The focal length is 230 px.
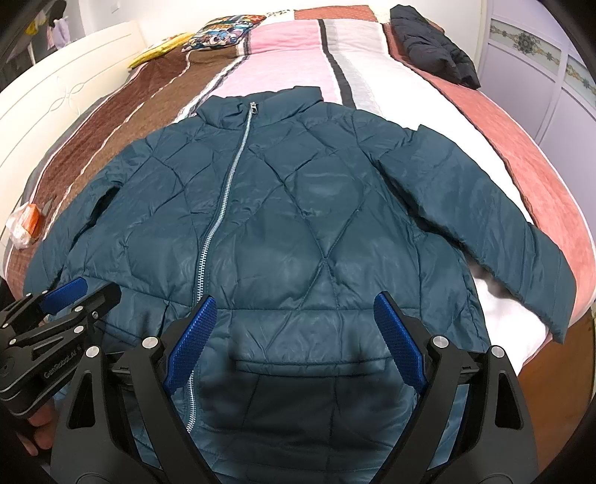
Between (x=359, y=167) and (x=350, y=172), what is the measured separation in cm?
1.4

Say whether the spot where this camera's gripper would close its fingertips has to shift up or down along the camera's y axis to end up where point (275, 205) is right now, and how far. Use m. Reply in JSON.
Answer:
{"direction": "up", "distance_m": 0.067}

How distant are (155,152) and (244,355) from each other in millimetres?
349

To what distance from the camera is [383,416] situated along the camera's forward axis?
0.384ft

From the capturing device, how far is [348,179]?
231 mm

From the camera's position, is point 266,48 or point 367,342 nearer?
point 367,342

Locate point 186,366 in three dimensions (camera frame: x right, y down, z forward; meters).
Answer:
(-0.042, 0.050, 0.070)

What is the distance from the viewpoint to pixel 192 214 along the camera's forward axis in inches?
8.88

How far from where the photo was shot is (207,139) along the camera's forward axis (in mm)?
316

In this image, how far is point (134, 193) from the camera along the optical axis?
25.8 cm

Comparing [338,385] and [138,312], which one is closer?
[338,385]

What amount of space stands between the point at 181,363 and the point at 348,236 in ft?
0.537

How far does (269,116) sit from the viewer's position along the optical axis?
1.075 feet

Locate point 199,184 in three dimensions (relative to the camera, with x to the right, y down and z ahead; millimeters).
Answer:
(-118, -64, 256)

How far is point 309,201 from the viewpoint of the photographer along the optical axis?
0.220 metres

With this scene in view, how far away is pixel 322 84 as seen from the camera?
17.83 inches

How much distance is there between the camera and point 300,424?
0.396ft

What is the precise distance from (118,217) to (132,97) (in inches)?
34.80

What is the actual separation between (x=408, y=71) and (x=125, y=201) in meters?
0.908

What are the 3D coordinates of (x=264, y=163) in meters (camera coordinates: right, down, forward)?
(-0.037, -0.089, 0.265)

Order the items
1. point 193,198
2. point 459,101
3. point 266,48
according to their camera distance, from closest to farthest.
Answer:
point 193,198, point 459,101, point 266,48

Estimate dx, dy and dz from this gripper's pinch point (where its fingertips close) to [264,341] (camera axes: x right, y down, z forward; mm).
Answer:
(-24, 42, 27)

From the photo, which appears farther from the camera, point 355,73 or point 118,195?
point 355,73

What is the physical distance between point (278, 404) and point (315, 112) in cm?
36.7

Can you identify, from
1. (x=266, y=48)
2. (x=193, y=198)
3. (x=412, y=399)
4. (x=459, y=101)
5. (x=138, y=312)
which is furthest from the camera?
(x=266, y=48)

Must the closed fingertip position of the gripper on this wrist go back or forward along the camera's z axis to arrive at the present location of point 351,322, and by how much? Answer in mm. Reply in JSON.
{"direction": "forward", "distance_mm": 30}

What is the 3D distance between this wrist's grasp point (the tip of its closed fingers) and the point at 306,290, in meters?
0.045
